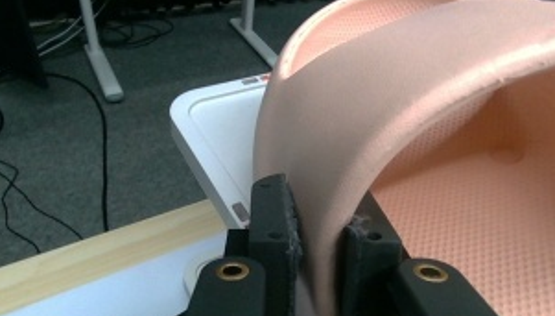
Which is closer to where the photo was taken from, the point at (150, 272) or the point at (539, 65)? point at (539, 65)
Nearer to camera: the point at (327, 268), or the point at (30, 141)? point at (327, 268)
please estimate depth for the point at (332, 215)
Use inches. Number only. 3.2
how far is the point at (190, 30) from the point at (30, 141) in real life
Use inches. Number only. 39.5
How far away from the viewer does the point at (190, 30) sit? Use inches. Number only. 80.6
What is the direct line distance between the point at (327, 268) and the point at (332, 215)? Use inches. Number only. 0.4
